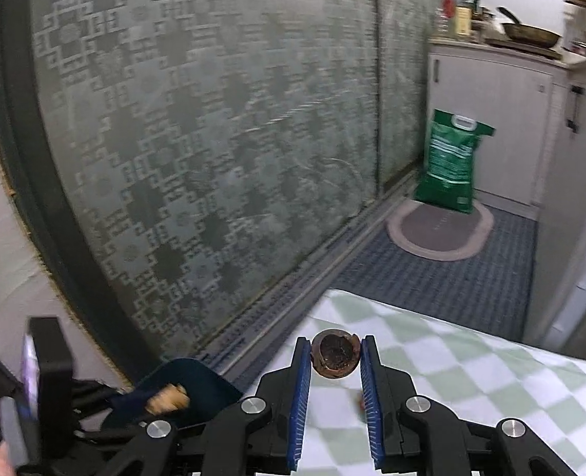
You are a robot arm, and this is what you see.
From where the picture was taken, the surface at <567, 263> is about 42.1cm away.
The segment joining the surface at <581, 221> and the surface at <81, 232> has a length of 82.4cm.
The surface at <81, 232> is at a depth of 38.6cm.
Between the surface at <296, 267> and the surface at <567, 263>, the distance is 65.6cm.
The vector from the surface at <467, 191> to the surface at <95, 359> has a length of 136.5cm.
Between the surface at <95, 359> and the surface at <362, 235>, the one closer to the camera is the surface at <95, 359>.
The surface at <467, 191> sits 117.9cm from the camera.
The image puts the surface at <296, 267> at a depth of 84.7cm.
